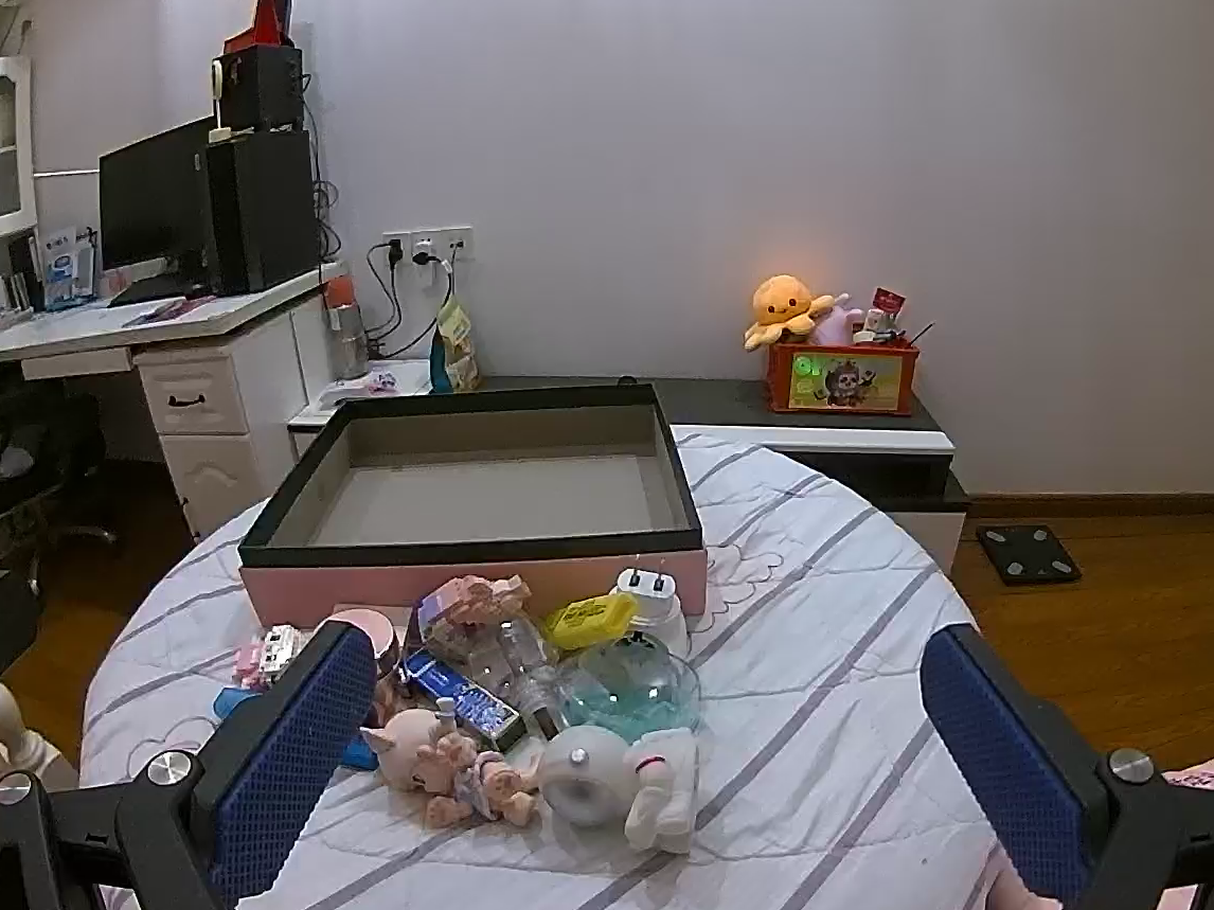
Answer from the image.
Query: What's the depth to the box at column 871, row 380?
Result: 137.2 centimetres
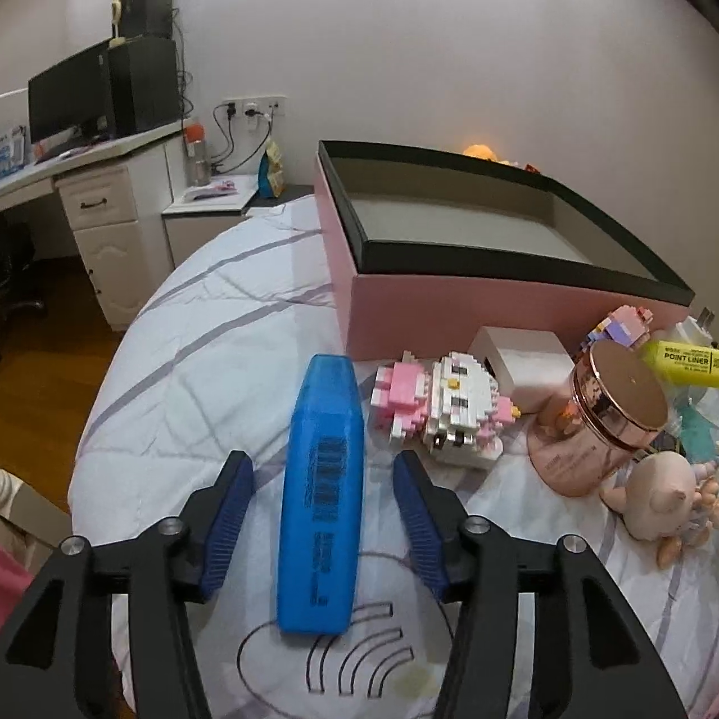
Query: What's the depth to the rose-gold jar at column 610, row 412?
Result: 8.3 centimetres
